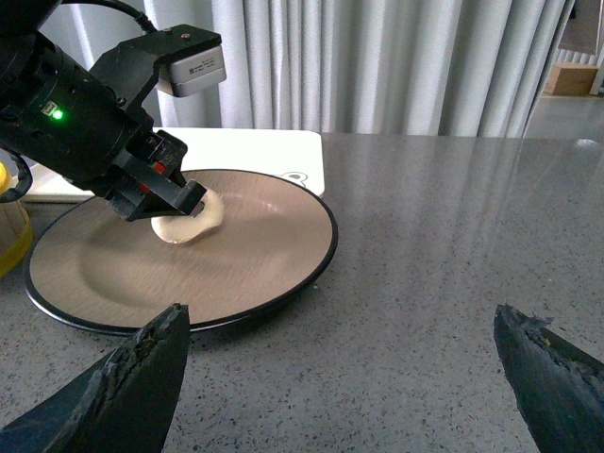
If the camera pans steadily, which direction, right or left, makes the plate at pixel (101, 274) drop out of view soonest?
Right
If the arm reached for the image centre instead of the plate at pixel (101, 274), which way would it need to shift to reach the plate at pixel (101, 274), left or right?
Left
